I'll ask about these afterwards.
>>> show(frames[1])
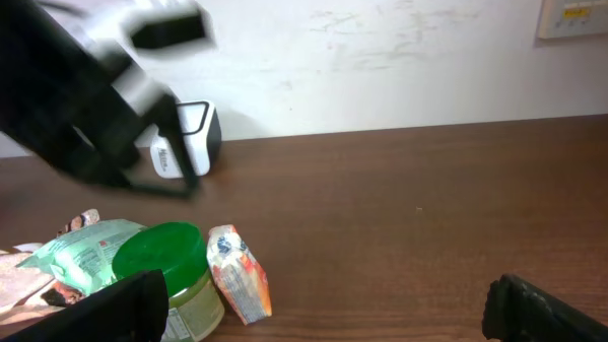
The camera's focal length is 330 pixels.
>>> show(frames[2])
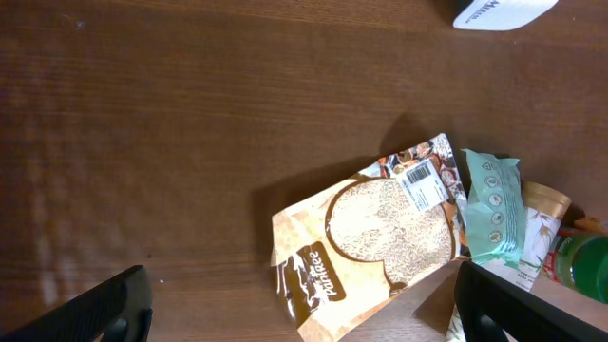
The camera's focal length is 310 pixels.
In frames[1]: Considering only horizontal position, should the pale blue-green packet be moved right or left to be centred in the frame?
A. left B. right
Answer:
B
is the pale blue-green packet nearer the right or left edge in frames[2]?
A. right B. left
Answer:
A
